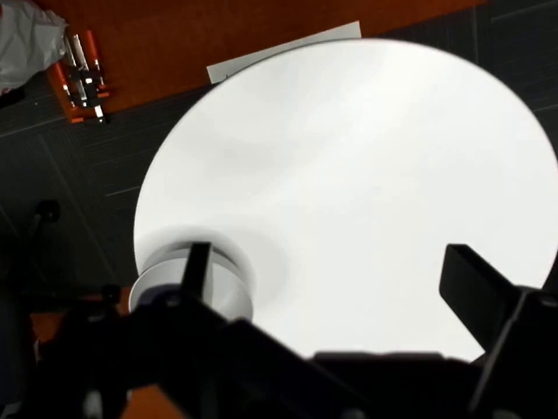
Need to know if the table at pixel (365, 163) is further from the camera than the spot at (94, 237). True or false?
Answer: false
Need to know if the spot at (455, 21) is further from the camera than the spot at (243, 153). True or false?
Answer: true
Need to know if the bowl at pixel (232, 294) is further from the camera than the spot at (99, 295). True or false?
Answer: false
